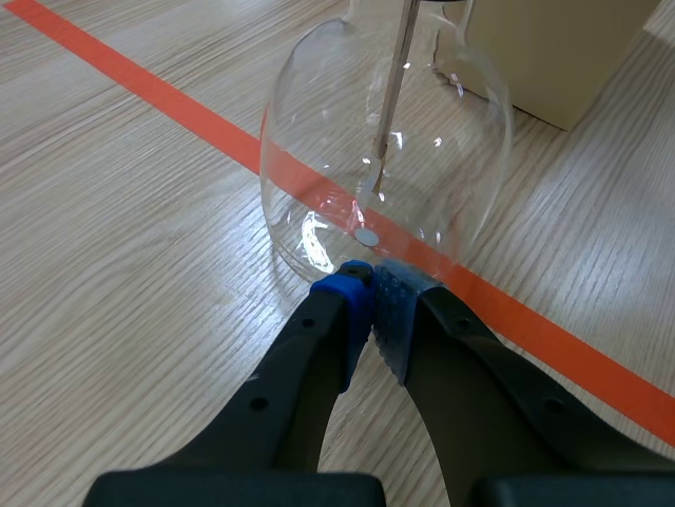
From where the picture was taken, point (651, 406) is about 16 cm away.
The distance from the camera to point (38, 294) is 17 cm.
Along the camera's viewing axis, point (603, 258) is 20 cm out.
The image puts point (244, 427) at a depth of 6 cm.
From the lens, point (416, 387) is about 11 cm away.
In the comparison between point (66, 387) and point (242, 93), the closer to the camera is point (66, 387).
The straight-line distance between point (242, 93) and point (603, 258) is 22 cm.
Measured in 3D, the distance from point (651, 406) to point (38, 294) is 26 cm.
